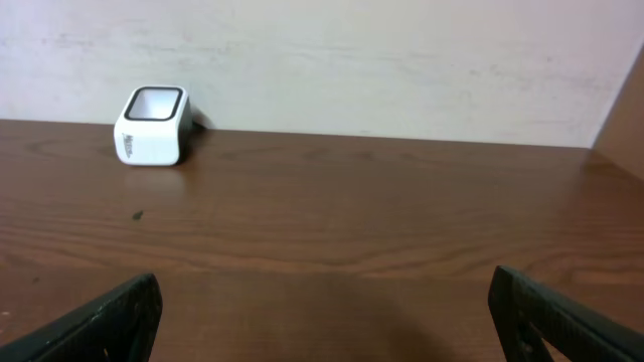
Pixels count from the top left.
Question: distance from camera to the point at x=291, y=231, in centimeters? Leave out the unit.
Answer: 37.0

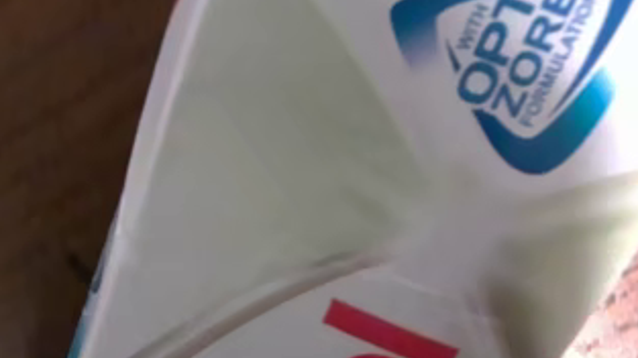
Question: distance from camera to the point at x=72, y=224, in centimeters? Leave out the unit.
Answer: 8.1

